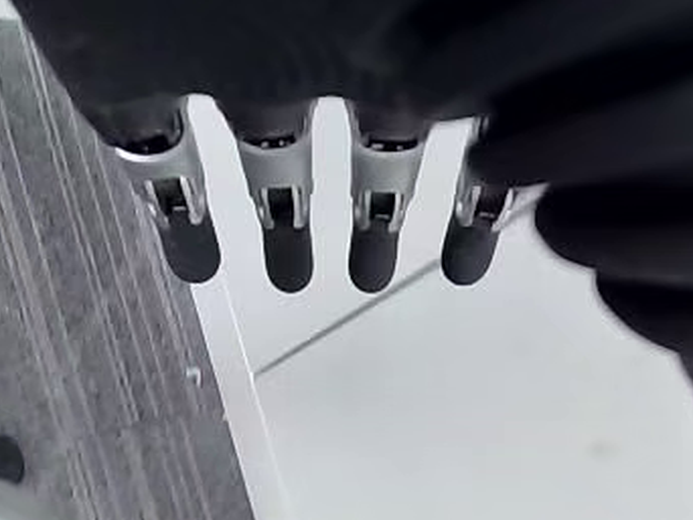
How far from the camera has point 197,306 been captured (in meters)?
0.716

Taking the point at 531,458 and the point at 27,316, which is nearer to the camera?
the point at 531,458

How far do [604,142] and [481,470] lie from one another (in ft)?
0.954

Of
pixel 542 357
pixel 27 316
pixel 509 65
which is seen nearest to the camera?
pixel 509 65

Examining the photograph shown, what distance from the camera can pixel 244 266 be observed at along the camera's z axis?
0.582m

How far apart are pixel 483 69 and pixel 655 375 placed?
0.661 feet

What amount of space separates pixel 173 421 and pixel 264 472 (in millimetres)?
129

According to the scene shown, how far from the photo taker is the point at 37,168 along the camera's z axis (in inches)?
26.66

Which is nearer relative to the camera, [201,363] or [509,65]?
[509,65]

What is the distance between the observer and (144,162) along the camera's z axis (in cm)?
13.1

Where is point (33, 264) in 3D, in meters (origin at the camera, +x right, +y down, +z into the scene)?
(-0.323, 0.006, 0.648)

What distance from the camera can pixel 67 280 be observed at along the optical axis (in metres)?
0.659

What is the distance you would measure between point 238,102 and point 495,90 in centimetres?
4.0

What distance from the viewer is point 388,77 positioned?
0.078 metres

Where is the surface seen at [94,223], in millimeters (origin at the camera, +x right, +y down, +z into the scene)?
(-274, -38, 689)

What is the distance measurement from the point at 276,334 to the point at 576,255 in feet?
1.538

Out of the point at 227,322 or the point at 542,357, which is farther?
the point at 227,322

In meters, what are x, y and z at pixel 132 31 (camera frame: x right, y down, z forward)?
(-0.025, -0.026, 0.077)

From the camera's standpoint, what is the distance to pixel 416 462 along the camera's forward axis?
375 mm

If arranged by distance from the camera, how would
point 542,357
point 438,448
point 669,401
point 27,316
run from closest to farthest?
point 669,401 < point 542,357 < point 438,448 < point 27,316

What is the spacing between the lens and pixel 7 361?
24.03 inches

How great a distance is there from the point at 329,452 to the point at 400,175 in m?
0.363

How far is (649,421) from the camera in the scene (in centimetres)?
23.0
